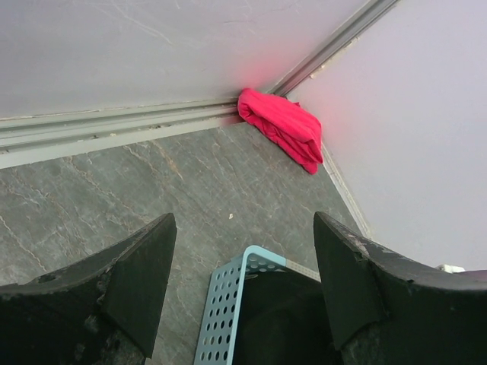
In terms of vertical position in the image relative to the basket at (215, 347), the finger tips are further up.
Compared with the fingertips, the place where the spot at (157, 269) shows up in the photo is lower.
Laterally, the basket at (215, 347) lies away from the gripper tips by 0.031 metres to the left.
